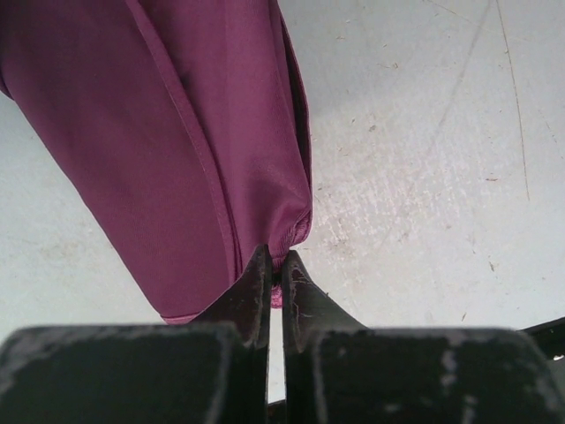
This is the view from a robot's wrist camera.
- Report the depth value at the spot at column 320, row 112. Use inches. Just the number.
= 8.0
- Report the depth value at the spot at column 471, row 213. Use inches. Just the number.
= 8.8
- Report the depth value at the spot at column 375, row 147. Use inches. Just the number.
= 8.3
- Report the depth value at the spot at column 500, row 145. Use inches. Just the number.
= 8.2
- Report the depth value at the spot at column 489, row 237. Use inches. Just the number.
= 9.0
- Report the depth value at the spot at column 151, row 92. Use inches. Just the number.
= 6.5
